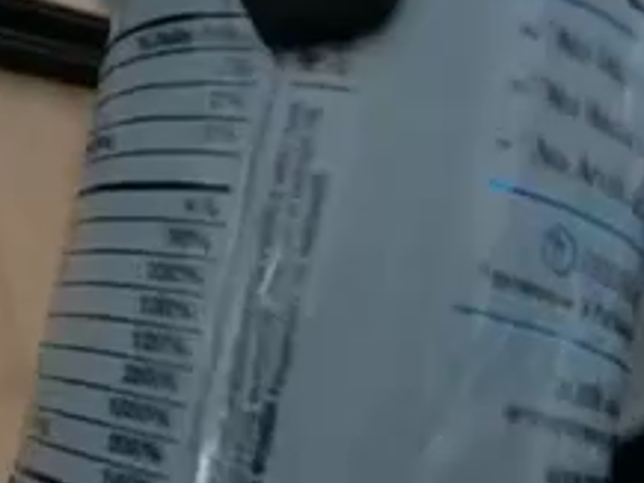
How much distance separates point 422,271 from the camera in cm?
7.8

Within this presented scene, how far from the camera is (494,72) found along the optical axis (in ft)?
0.27

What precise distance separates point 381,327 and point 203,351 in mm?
14

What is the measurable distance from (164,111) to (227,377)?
24 mm

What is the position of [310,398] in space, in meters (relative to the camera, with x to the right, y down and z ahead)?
(-0.001, 0.012, 0.076)

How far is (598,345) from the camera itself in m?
0.09

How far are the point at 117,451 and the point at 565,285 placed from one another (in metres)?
0.04

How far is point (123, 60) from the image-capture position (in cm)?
8.9

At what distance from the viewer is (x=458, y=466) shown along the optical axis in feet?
0.25

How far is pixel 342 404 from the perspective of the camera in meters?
0.07

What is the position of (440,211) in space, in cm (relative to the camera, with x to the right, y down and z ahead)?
(0.9, -0.2, 7.9)

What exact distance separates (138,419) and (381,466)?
0.067 feet

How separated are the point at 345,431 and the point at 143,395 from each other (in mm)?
17

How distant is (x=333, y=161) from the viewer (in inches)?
3.09

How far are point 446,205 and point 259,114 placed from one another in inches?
0.66

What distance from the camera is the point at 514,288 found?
8.0 centimetres

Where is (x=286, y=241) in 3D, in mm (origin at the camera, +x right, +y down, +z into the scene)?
(-3, 0, 78)

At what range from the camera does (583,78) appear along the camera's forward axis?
0.279 ft
